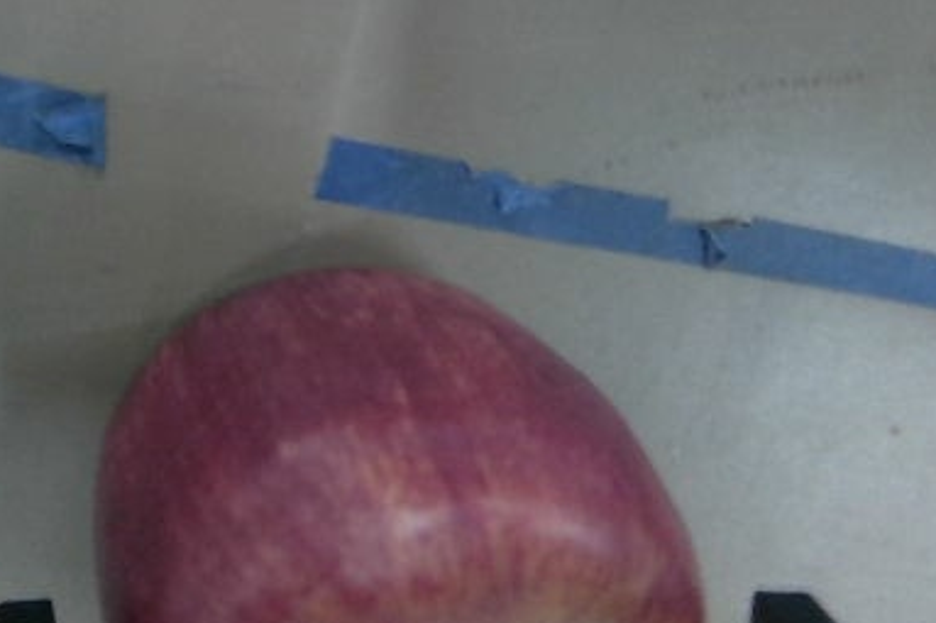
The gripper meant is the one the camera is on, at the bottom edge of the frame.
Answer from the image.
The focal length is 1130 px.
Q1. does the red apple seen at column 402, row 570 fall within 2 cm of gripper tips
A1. No.

